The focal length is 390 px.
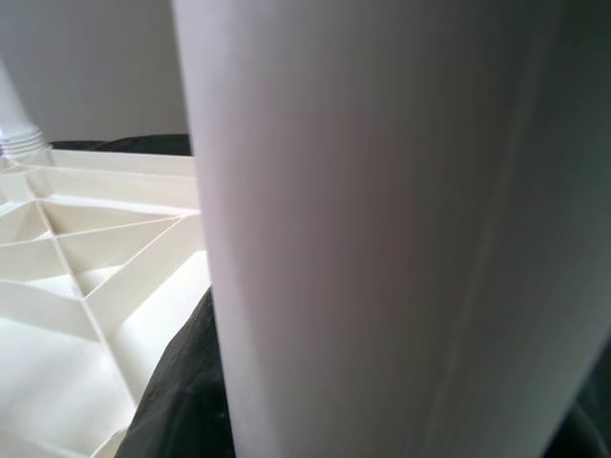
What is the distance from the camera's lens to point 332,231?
0.163 feet

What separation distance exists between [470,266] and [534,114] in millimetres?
19

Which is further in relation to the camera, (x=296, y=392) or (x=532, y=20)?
(x=296, y=392)

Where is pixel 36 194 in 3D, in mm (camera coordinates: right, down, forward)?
(-263, -29, 374)

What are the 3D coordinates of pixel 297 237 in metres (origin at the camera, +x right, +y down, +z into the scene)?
(-0.001, 0.002, 0.052)

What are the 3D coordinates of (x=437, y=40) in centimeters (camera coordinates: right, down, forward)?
(1.4, -1.9, 4.1)

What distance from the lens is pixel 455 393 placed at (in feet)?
0.187

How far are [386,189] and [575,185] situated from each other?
0.024 meters

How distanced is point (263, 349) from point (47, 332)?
0.199 m

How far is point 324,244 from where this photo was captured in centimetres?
5.0

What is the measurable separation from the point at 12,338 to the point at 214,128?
0.702ft

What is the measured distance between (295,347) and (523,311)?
0.032m

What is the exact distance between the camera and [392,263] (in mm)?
49

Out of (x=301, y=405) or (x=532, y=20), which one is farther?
(x=301, y=405)

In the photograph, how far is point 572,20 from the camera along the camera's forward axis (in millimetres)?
39

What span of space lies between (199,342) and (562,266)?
2.13 inches

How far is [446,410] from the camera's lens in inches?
2.29

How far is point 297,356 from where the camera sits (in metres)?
0.057

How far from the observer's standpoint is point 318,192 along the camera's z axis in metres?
0.049

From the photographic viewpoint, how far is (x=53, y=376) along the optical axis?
0.584ft
